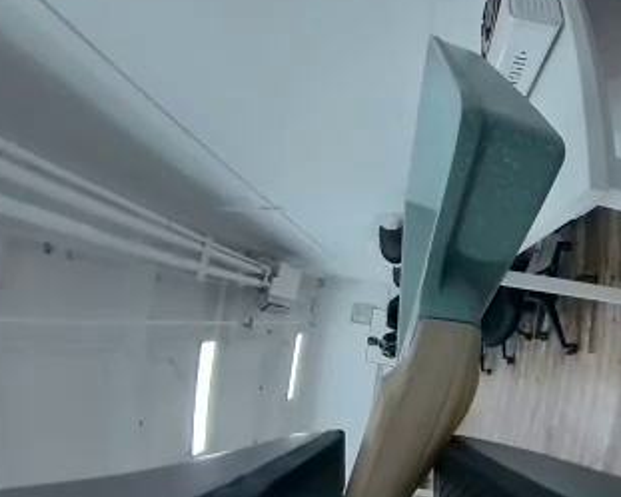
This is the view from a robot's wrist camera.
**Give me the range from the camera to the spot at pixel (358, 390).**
approx. 15.8 ft

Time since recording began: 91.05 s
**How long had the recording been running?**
91.05 s

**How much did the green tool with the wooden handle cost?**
The photo doesn't show what it cost, so I can't tell.

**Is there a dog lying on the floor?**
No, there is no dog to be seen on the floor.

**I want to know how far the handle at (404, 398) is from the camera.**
approx. 0.3 ft

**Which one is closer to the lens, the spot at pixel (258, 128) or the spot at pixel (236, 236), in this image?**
the spot at pixel (258, 128)

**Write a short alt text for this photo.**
A robot's gripper holds a green kitchen tool with a wood-coloured handle in a white room, seen at a tilt.

